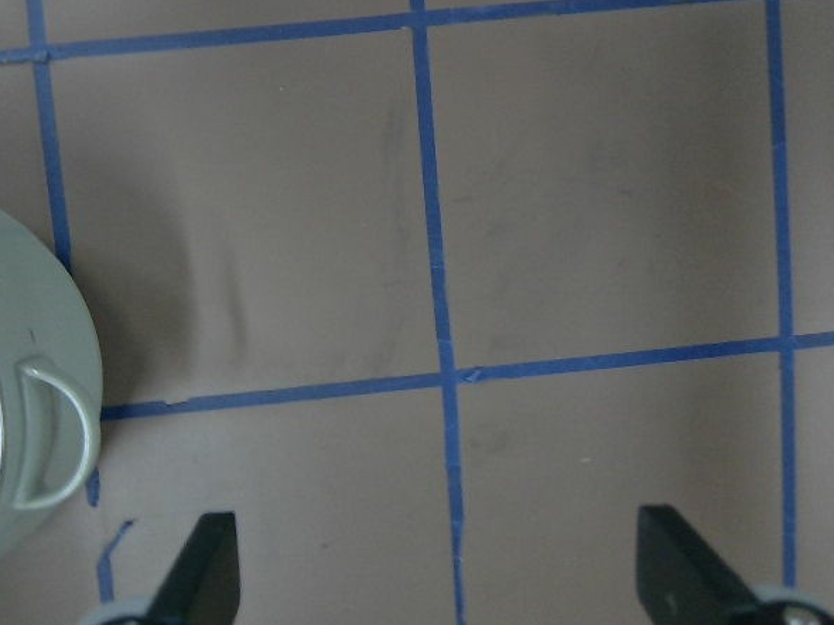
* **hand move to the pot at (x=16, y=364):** left: 19 centimeters, up: 1 centimeter, forward: 15 centimeters
